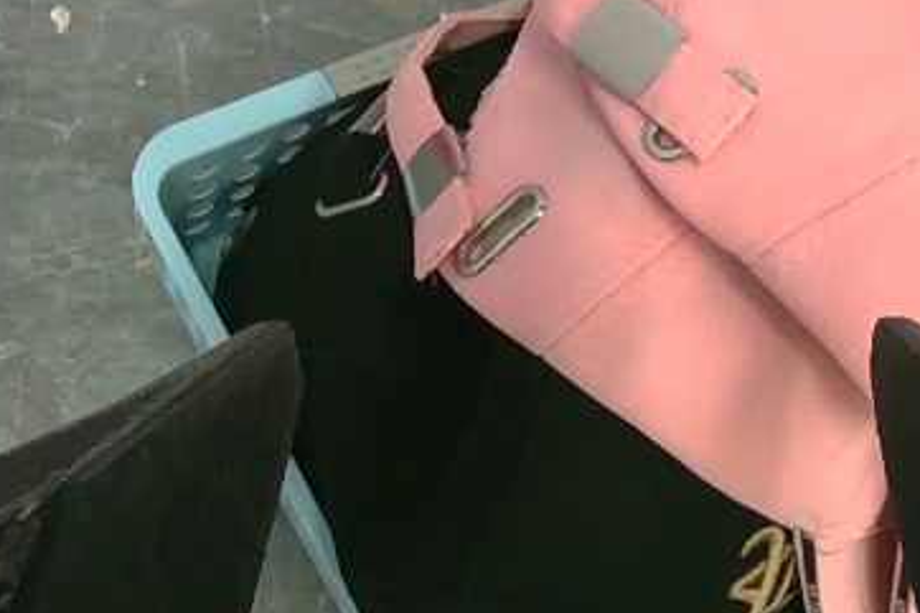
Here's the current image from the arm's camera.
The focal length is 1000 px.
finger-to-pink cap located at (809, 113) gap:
7 centimeters
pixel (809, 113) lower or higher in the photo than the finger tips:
Higher
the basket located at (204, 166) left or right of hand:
Left
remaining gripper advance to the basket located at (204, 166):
11 centimeters
